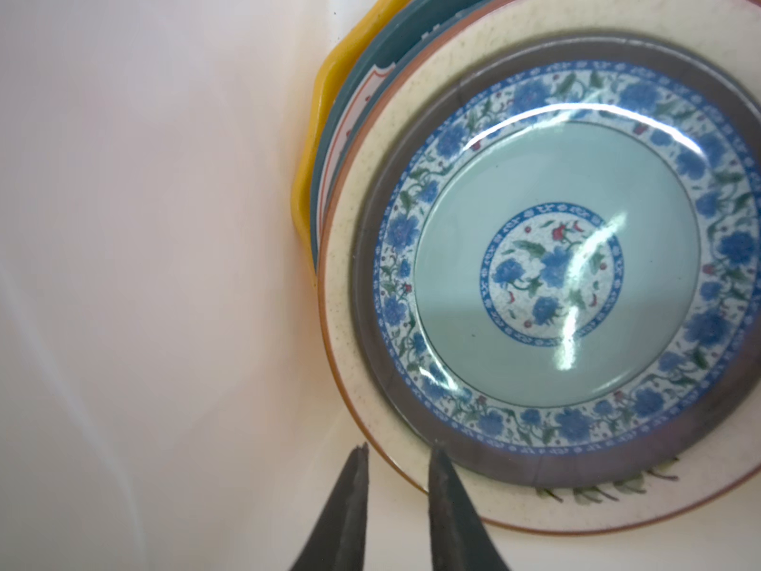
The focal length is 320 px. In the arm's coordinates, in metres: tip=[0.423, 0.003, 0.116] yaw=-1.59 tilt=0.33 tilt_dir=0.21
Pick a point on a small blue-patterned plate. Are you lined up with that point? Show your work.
Small blue-patterned plate: at (580, 256)
Going straight down, the gripper lands at: (405, 397)
Error right in the image: about 0.069 m
Error up in the image: about 0.053 m
Image right, in the arm's axes = (cos(yaw), sin(yaw)) = (cos(-1.59), sin(-1.59)) = (-0.019, -1.000)
Image up, in the arm's axes = (-sin(yaw), cos(yaw)) = (1.000, -0.019)
Move = error right * image right + error up * image up = 0.069 * (-0.019, -1.000) + 0.053 * (1.000, -0.019) = (0.052, -0.070) m
Target = tip + move = (0.423, 0.003) + (0.052, -0.070) = (0.475, -0.067) m
Length of the move = sqrt(0.052^2 + (-0.070)^2) = 0.087 m
Lined up (within 0.02 m)? 0.087 >= 0.02, so no
